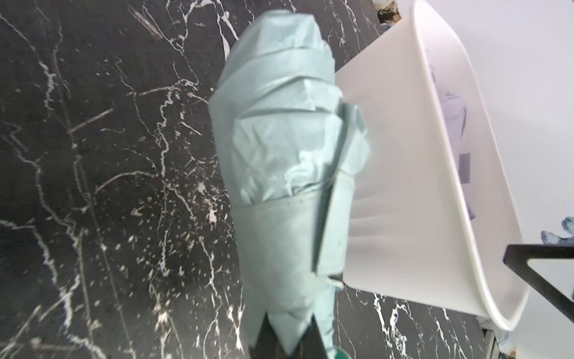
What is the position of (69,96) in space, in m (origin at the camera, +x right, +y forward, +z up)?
(-0.130, 0.157, 0.047)

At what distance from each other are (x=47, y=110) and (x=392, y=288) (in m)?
0.264

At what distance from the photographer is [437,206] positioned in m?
0.178

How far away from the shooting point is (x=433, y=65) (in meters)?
0.271

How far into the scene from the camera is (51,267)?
14.0cm

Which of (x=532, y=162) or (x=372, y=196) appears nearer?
(x=372, y=196)

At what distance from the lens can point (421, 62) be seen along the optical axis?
0.180m

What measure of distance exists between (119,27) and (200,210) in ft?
0.435

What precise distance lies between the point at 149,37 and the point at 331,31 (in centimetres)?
25.5

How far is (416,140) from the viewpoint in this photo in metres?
0.187

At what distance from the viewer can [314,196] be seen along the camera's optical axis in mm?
76

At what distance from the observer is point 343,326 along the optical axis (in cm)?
26.7

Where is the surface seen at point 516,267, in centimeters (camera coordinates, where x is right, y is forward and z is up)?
(17.9, 20.4, -6.4)

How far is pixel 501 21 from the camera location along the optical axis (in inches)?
16.21

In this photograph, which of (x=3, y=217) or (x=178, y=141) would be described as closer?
(x=3, y=217)

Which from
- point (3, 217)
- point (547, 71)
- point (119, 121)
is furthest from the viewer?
point (547, 71)

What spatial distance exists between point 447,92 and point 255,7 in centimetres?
23.6

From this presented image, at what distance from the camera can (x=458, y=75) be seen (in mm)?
282

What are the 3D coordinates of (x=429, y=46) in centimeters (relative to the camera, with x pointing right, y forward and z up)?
(14.0, 24.8, 12.2)

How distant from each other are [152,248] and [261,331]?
0.396 ft

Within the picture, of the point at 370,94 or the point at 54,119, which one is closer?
the point at 54,119

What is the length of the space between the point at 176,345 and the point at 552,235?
1.895 feet

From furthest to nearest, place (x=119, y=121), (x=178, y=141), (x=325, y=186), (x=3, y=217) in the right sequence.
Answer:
(x=178, y=141) → (x=119, y=121) → (x=3, y=217) → (x=325, y=186)
